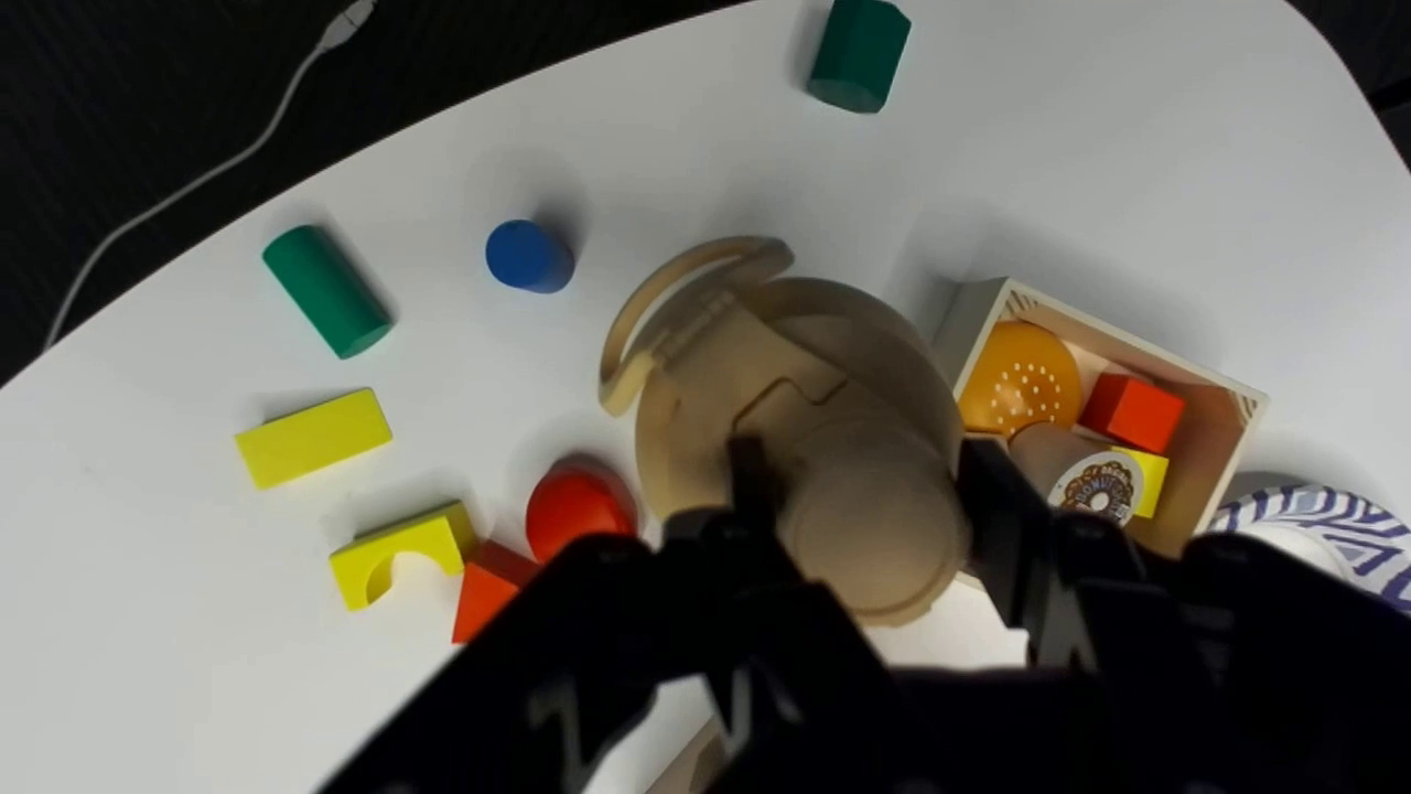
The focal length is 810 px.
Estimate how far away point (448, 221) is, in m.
0.42
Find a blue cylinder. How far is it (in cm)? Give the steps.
Pixel: (529, 256)
Edge pixels: (530, 220), (530, 291)
Span in the image = 291 - 220 = 71 px
Actual span: about 3.2 cm
Distance from the camera = focal length * actual span / span in the image = 810 * 3.2 / 71 = 36.5 cm
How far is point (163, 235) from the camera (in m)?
1.23
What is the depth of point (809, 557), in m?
0.15
